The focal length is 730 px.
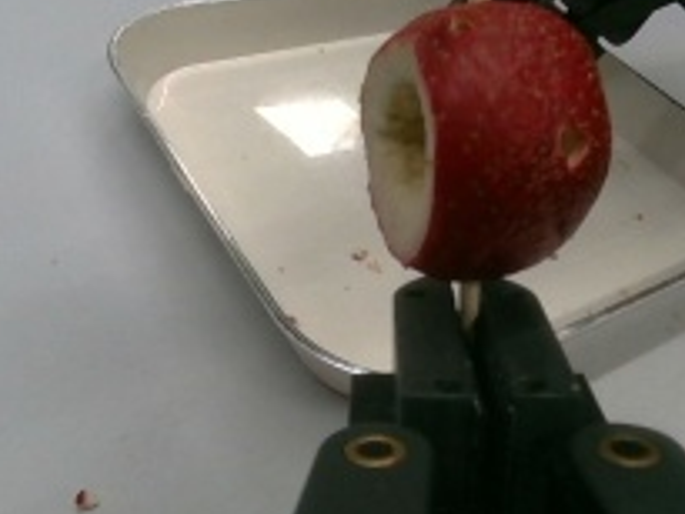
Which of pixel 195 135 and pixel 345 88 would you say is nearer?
pixel 195 135

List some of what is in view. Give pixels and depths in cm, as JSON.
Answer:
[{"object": "tray", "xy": [178, 35], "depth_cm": 22.3}]

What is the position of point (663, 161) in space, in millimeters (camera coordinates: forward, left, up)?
(222, -100, 30)

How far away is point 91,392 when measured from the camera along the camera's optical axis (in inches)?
5.77

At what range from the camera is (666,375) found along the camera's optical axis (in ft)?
0.55

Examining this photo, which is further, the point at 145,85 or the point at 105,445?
the point at 145,85

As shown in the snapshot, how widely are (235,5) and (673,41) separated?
0.18m

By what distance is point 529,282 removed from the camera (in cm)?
17.9

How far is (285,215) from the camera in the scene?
0.19 meters

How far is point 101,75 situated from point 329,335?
0.389ft

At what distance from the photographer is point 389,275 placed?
0.17m

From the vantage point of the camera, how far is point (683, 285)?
0.17 meters

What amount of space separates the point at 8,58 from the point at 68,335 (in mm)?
111

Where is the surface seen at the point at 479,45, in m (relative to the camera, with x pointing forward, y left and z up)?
(0.066, -0.012, 0.019)

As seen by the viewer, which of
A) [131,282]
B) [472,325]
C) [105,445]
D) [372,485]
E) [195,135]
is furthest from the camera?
[195,135]

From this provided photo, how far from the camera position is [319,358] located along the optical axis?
0.14 m

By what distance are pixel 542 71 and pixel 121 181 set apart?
0.15 meters

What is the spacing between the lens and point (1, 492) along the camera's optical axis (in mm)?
130
